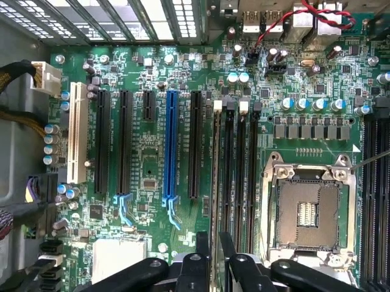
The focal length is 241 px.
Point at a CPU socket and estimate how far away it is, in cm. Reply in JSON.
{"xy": [305, 210], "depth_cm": 20.1}
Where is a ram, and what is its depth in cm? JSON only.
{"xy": [216, 176], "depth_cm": 20.4}
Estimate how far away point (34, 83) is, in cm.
19.2
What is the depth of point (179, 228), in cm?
19.1
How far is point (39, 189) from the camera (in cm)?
19.3
